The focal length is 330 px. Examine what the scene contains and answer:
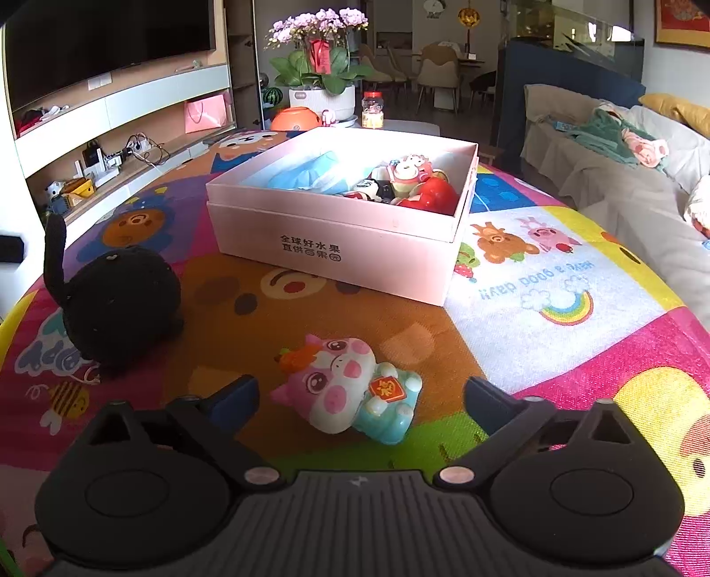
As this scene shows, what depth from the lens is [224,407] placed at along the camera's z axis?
0.100 m

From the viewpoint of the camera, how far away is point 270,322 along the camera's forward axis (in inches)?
8.36

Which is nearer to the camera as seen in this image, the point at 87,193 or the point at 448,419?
the point at 448,419

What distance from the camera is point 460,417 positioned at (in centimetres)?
15.8

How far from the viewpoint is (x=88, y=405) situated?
0.154 meters

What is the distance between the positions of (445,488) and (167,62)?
2465mm

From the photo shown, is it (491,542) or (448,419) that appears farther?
(448,419)

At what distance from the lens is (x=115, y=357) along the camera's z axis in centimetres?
16.3

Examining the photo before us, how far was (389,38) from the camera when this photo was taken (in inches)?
157.39

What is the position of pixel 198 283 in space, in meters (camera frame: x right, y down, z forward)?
(-0.131, -0.012, 0.246)

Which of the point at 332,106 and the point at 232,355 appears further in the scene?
the point at 332,106

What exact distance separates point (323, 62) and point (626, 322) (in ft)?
3.926

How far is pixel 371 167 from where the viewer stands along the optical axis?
1.154 feet

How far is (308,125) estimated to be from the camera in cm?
82.8

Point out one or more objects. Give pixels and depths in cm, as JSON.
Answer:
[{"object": "orange bowl", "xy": [294, 119], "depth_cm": 81.7}, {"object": "black plush toy", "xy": [118, 306], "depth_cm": 15.9}, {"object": "colourful play mat", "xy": [554, 337], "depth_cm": 19.3}, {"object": "pink open box", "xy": [341, 239], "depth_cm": 21.2}, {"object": "jar", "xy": [371, 111], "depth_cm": 106.3}, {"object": "grey sofa", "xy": [621, 187], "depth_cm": 68.9}]

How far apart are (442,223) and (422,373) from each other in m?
0.087

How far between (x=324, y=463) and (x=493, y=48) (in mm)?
4474

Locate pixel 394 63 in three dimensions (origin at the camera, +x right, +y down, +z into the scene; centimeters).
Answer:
(44.2, -301.6, 346.4)
